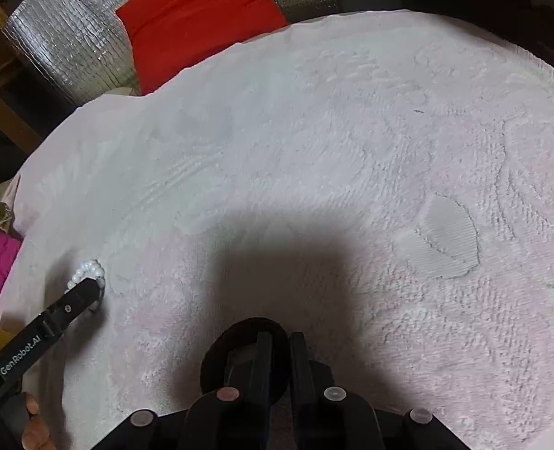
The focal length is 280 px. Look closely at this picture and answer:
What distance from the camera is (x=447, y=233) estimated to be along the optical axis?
12.5 cm

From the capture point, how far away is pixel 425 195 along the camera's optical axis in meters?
0.14

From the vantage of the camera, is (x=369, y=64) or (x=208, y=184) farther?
(x=369, y=64)

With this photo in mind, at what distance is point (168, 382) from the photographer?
0.427 feet

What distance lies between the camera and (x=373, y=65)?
0.23 metres

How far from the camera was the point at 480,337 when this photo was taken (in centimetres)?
9.2

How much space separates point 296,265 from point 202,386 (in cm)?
7.8

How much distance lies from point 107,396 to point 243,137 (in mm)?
224

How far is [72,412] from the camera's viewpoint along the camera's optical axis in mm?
142

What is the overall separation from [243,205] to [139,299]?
9.6 centimetres

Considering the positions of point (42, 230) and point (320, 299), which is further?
point (42, 230)

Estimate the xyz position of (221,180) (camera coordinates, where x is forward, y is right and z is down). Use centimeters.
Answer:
(20.1, -4.0, -3.3)

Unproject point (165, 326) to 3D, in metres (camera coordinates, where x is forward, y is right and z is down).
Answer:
(0.151, -0.068, 0.059)

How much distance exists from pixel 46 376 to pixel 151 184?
0.740ft

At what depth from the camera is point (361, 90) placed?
0.694 feet

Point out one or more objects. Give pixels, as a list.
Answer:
- soft black hair tie [222,355]

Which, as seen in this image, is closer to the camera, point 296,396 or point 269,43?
point 296,396

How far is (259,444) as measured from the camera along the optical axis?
59 millimetres
